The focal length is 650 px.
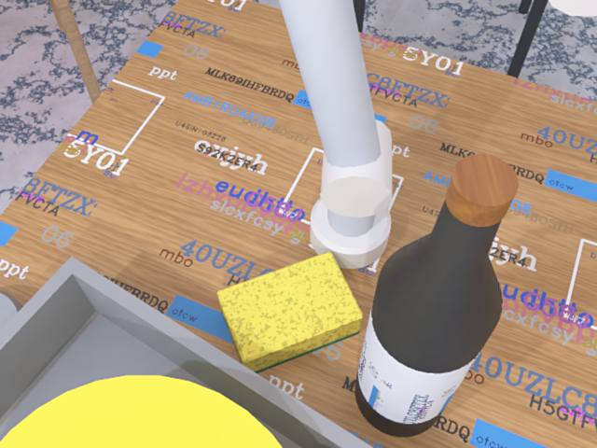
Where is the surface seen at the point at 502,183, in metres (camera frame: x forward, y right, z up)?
(0.295, 0.093, 0.019)

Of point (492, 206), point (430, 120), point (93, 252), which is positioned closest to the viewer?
point (492, 206)

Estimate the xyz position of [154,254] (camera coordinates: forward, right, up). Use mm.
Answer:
(622, -139, -29)

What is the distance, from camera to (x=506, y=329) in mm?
580

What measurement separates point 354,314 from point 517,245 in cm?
19.2

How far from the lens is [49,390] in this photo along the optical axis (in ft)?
1.79

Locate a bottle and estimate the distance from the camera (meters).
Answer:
(436,304), 0.355 meters

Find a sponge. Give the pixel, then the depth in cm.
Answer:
(289, 313), 54.8 cm

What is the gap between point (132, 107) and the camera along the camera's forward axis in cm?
72.5

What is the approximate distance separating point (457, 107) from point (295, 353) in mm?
347

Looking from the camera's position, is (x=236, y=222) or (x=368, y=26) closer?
(x=236, y=222)

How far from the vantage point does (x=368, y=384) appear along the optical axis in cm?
47.9

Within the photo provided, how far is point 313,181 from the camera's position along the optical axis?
0.67 meters

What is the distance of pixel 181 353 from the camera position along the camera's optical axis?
1.691 ft

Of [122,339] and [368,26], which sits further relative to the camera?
[368,26]

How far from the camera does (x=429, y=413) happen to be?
1.566 feet

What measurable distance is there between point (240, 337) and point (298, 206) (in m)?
0.17

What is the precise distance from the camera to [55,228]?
638mm

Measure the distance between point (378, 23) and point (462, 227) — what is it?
156.0 centimetres
